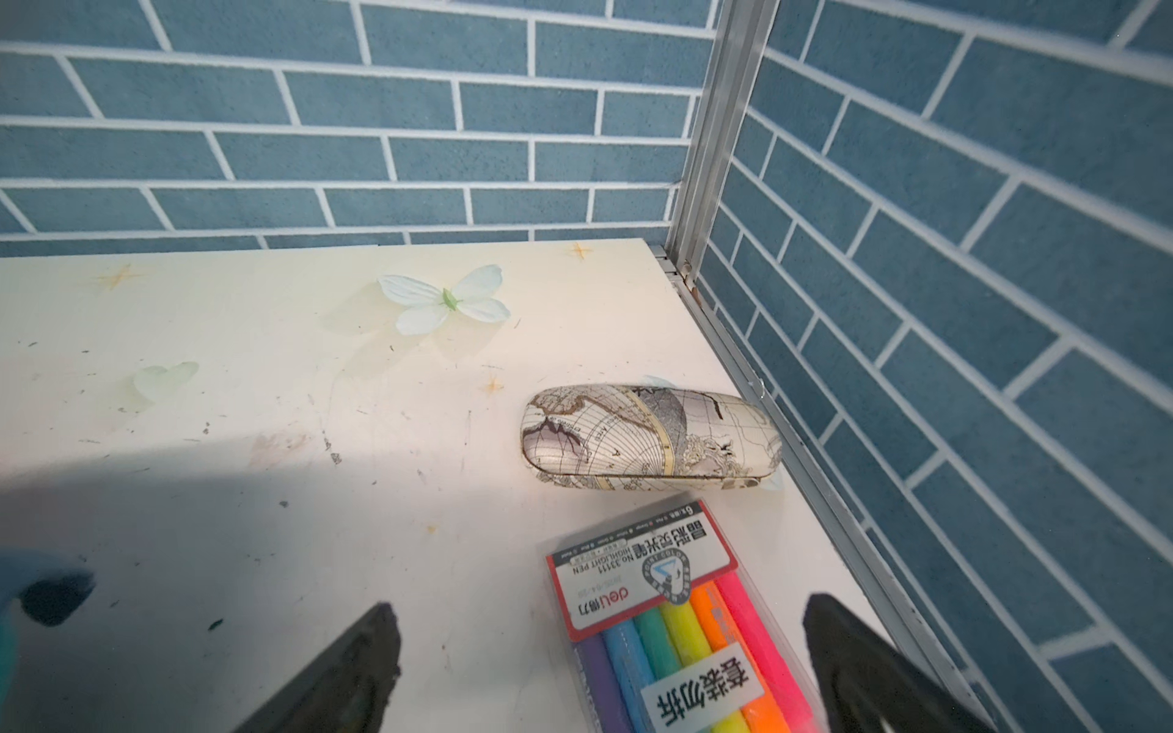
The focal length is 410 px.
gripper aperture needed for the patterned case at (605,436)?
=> To fit around the patterned case at (605,436), the fingers should spread 5.9 cm.
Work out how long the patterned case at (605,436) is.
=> Measured along its longest side, the patterned case at (605,436) is about 15.4 cm.
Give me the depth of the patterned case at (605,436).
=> The distance between the lens and the patterned case at (605,436) is 22.7 cm.
